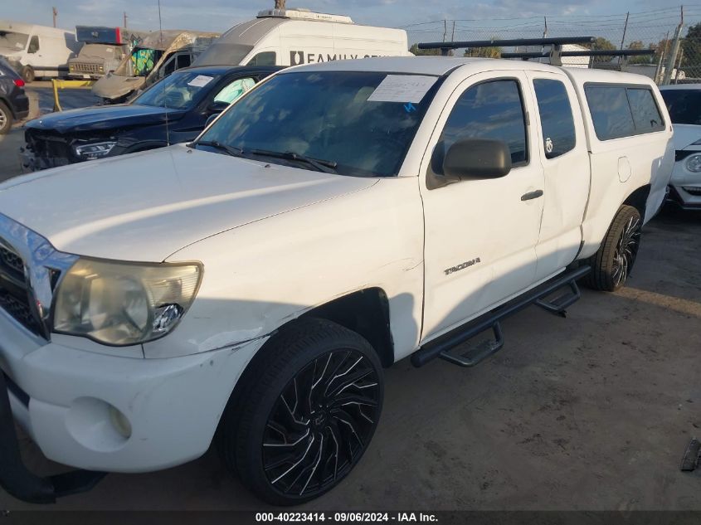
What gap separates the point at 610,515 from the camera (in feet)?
8.36

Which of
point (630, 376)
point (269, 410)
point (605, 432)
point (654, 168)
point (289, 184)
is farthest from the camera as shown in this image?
point (654, 168)

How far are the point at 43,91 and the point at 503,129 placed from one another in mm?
25302

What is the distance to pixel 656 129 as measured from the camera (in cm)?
507

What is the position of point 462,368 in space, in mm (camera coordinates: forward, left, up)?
(3740, -729, -692)

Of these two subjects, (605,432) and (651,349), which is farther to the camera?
(651,349)

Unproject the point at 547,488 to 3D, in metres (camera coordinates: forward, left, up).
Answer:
(2.70, -0.93, -1.06)

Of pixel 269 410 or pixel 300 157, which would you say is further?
pixel 300 157

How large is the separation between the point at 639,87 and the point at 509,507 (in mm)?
3980

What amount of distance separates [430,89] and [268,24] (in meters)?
9.32

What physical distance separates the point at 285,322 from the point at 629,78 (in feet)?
13.6

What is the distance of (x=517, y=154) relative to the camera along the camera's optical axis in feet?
11.0

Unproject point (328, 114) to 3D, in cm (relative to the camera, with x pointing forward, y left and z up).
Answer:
(313, 12, 81)

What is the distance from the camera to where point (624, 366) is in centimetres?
384

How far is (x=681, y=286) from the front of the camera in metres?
5.24

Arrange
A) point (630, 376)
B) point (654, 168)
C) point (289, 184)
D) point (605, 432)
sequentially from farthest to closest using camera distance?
point (654, 168) → point (630, 376) → point (605, 432) → point (289, 184)

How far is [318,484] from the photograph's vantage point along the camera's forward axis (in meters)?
2.55

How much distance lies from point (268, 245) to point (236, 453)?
2.70ft

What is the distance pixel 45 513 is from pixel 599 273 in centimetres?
418

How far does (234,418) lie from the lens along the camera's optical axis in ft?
7.25

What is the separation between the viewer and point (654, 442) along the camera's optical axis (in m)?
3.05

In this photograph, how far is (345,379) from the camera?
2.52 metres
